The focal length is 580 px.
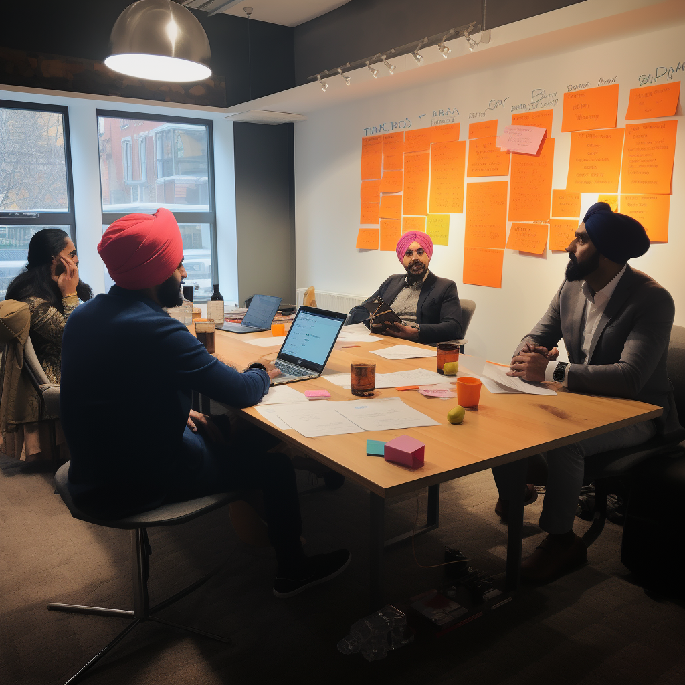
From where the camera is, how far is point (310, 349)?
2.35m

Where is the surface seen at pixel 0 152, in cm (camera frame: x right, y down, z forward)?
(-277, -154, 473)

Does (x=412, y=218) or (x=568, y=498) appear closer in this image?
(x=568, y=498)

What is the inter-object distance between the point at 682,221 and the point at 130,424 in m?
2.73

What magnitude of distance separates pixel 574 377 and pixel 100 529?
205 cm

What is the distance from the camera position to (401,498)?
281 centimetres

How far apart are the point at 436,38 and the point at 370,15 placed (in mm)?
1528

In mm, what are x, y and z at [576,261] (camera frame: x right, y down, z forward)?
(902, -313, 2246)

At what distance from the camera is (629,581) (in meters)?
2.14

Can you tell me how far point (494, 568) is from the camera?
2.22 metres

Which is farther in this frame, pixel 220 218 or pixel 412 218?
pixel 220 218

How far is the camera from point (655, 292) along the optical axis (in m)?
2.07

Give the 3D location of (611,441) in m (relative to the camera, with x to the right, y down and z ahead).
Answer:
(0.98, 0.36, 2.12)

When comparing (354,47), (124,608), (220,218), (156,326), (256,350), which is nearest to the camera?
(156,326)

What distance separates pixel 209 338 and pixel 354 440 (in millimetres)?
1301

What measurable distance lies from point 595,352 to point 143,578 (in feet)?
5.79

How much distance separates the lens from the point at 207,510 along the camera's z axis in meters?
1.66

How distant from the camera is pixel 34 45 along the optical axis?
4.25 m

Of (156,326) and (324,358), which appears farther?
(324,358)

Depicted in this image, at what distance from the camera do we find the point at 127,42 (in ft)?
7.46

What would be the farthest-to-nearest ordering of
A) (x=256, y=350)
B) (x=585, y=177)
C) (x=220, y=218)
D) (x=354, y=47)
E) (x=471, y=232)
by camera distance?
1. (x=220, y=218)
2. (x=354, y=47)
3. (x=471, y=232)
4. (x=585, y=177)
5. (x=256, y=350)

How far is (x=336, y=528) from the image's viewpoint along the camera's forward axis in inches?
99.7

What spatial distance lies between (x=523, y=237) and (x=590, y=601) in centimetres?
224
